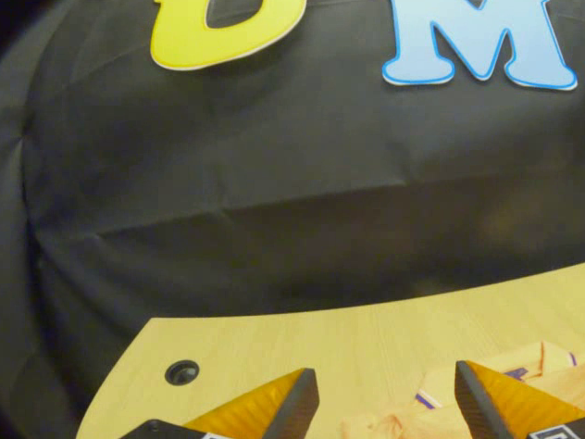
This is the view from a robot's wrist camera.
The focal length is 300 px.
The wooden table near (344, 343) — depth? Use centimeters.
Answer: 34.4 cm
How far into the scene is point (269, 387), counting from the camera? Use centimeters.
Answer: 11.2 cm
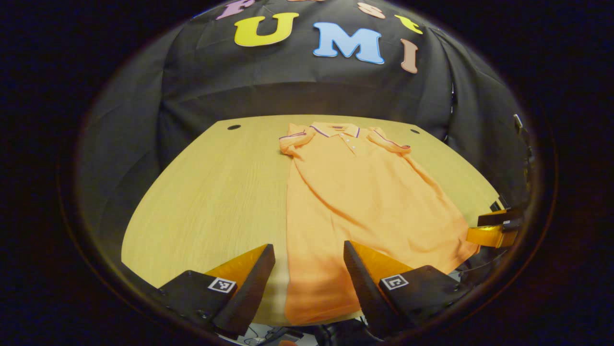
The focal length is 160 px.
The orange short-sleeved polo shirt near (364, 192) — depth? Use centimeters.
Answer: 26.8 cm
How far into the scene is point (267, 93), counting from the camera? Use centimeters.
Answer: 63.3 cm
